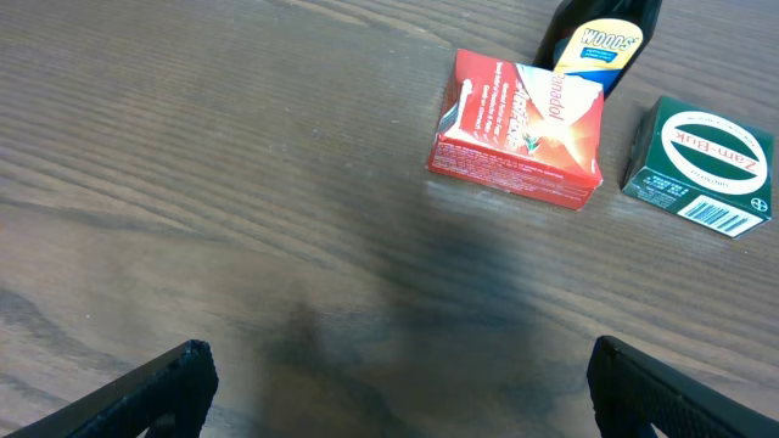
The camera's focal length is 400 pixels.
To the gripper's fingertips, which is closer: the dark bottle or the red box located at x=517, y=135?
the red box

one word, left or right: which side of the dark green Zam-Buk box located at x=699, y=168 is the red box located at x=517, y=135 on in the picture?
left

Is the dark green Zam-Buk box located at x=699, y=168 down or up from the dark bottle, going by the image?
down

